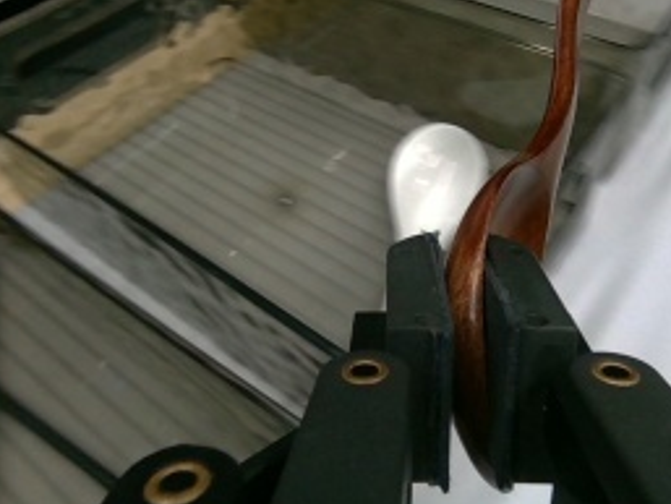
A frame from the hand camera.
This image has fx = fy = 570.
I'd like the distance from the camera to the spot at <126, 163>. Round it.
32 centimeters
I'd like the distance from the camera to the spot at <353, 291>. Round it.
25 centimeters
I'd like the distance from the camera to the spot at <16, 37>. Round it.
29 centimeters
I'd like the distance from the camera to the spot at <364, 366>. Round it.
7 centimeters
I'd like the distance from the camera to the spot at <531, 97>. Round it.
25 centimeters
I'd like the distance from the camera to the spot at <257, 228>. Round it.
28 centimeters
